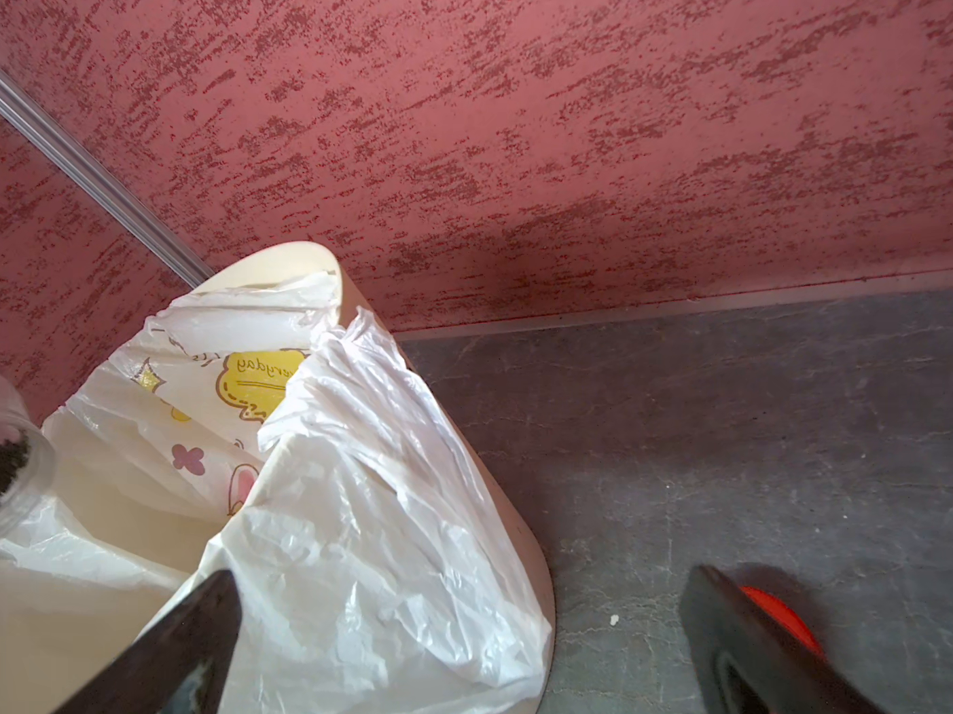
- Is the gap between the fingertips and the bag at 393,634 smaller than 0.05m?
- No
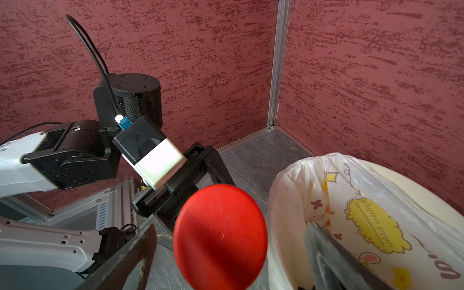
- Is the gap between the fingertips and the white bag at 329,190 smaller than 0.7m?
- Yes
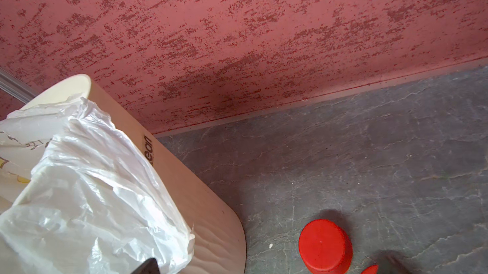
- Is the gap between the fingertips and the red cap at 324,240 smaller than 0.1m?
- No
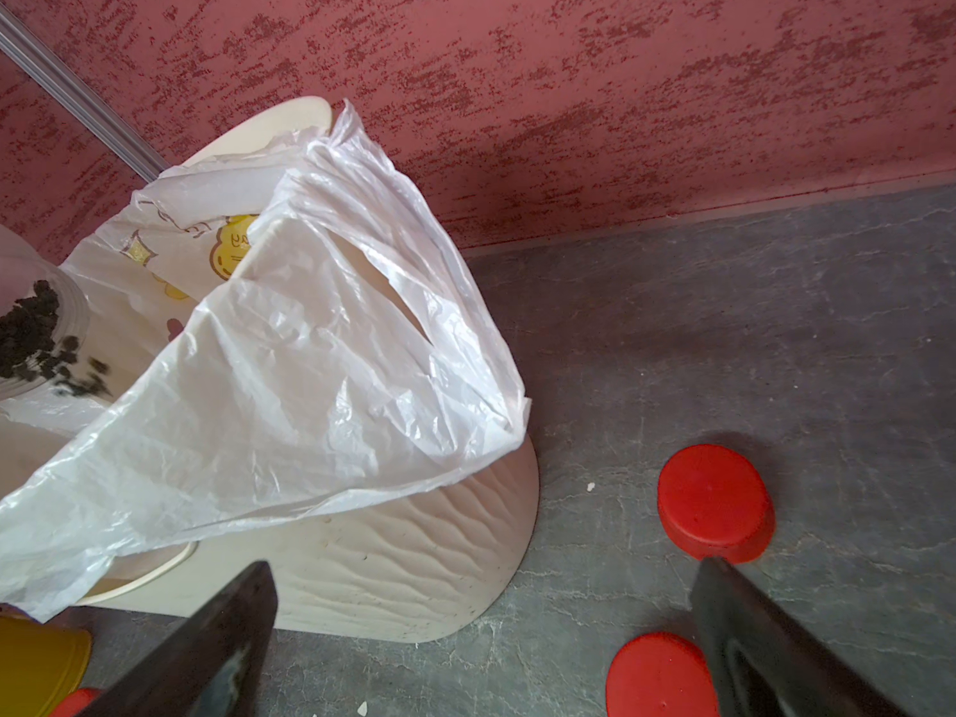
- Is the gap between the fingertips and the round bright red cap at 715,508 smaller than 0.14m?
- No
